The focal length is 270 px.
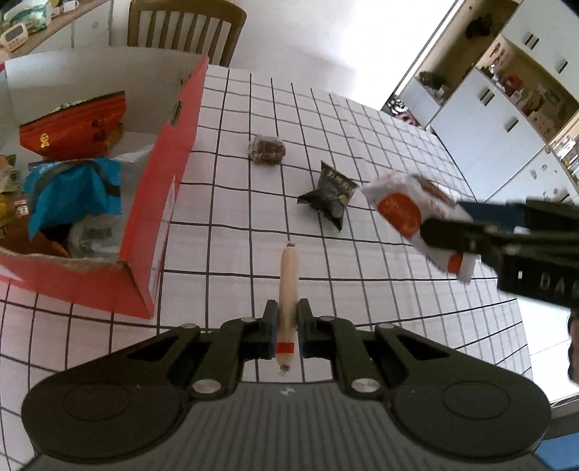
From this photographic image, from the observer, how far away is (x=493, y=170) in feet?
5.13

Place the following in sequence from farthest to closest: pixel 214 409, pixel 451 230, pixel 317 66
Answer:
pixel 317 66, pixel 451 230, pixel 214 409

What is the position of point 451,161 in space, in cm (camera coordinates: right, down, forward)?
(37.6, -18.2, 51.7)

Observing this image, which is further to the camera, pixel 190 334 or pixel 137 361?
pixel 190 334

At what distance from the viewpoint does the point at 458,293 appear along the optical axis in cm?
30.8

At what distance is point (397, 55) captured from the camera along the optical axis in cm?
90.3

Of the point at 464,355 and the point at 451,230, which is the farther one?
the point at 451,230

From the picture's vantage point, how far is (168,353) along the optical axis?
70 mm

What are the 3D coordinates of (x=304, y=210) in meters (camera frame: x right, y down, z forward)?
(0.018, -0.032, 0.281)

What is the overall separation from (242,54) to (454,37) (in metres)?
2.49

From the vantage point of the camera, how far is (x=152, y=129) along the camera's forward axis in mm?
254

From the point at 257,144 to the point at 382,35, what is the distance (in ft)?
3.29

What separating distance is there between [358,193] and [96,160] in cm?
28.6

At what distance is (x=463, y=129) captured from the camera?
5.869ft

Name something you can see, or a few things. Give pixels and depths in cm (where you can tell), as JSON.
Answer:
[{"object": "checked tablecloth", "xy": [398, 319]}, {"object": "red cardboard box", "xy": [159, 202]}, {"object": "small brown wrapped snack", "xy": [266, 149], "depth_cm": 28.0}, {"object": "black snack packet", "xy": [331, 198], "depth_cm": 26.5}, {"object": "pale sausage stick", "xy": [288, 286]}]

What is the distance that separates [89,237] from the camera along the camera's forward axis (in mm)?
153

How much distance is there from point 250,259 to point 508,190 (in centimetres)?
206.5

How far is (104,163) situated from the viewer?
0.499 ft
